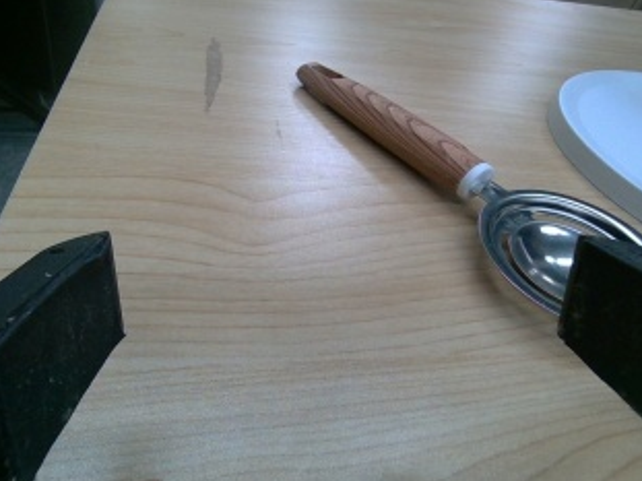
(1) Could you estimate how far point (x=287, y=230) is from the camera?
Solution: ~6.7 inches
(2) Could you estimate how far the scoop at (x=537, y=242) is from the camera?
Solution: ~6.9 inches
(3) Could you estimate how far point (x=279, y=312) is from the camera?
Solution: ~5.7 inches
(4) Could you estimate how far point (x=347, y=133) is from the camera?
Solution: ~9.0 inches
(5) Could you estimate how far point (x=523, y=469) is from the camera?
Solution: ~4.9 inches
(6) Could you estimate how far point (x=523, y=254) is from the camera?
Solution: ~6.7 inches
